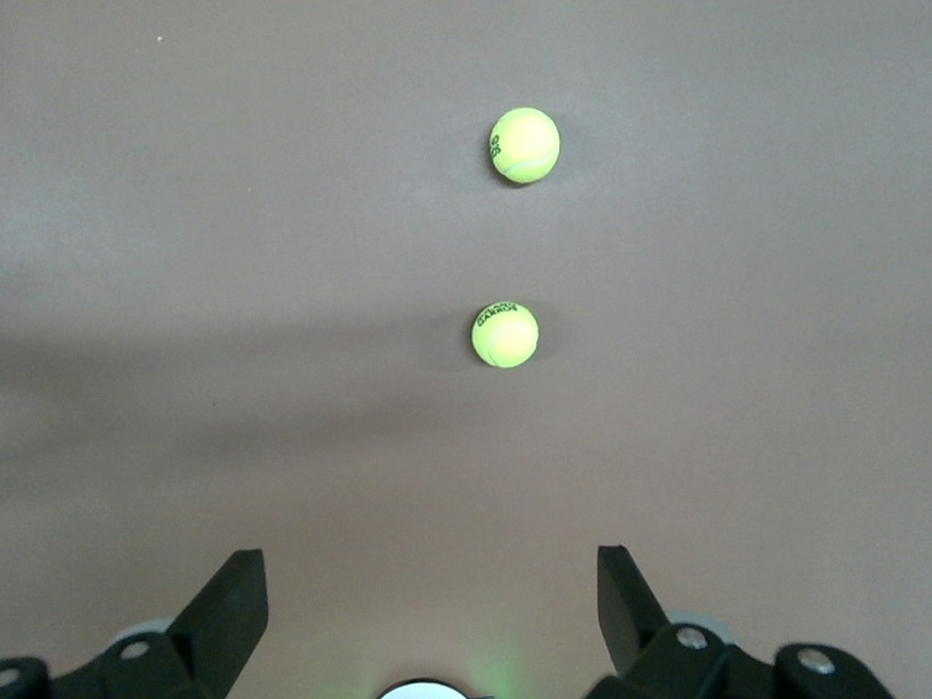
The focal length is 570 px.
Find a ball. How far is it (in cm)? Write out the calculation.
Pixel: (526, 137)
Endpoints: (524, 108), (524, 182)
Span in pixels = 182 - 108 = 74 px
True span ≈ 6.7 cm
Distance = focal length * true span / span in pixels = 570 * 6.7 / 74 = 51.6 cm
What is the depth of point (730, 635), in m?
0.711
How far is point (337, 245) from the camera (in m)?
0.591
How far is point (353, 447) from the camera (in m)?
0.639
